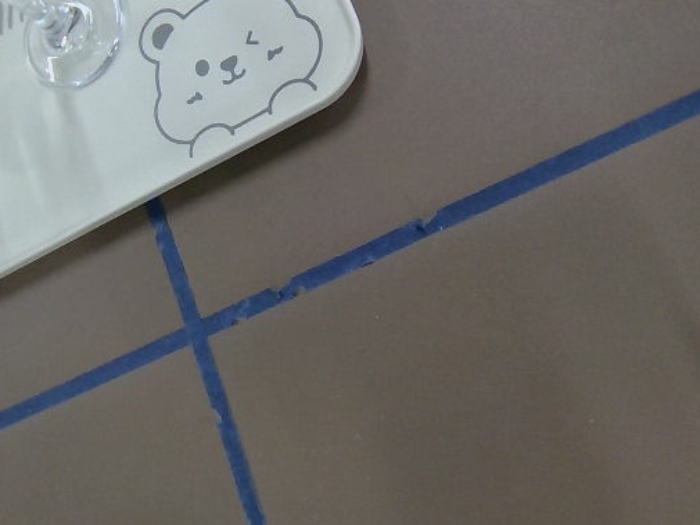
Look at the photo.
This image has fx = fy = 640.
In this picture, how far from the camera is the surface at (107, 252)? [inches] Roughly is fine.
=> Somewhere near 14 inches.
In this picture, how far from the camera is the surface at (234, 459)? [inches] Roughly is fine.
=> Somewhere near 13 inches.
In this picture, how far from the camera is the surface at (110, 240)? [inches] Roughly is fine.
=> Somewhere near 14 inches.
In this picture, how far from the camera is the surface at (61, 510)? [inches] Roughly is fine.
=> Somewhere near 14 inches.
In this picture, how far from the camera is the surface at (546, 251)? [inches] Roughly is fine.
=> Somewhere near 11 inches.
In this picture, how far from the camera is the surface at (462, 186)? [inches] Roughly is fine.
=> Somewhere near 12 inches.
